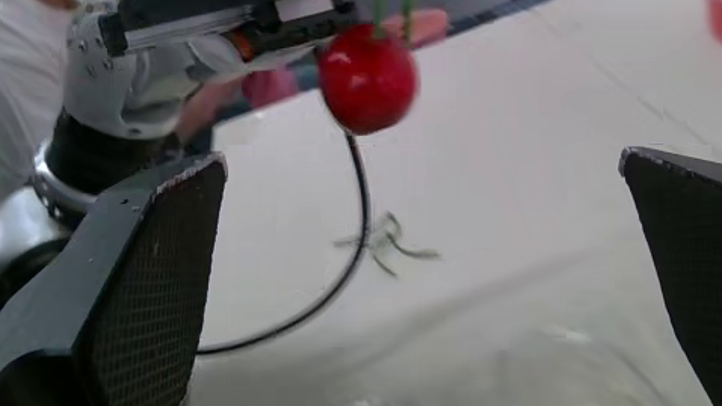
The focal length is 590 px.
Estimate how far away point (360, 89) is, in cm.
14.6
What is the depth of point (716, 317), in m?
0.076
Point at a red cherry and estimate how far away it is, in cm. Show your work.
Location: (367, 68)
Opposite edges: (352, 28), (385, 127)
Span in the image = √((385 − 352)² + (127 − 28)²) = 104 px
Physical span ≈ 2.6 cm
Depth = focal length × physical span ÷ span in the image = 590 × 2.6 ÷ 104 = 14.8 cm
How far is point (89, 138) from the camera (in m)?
0.295
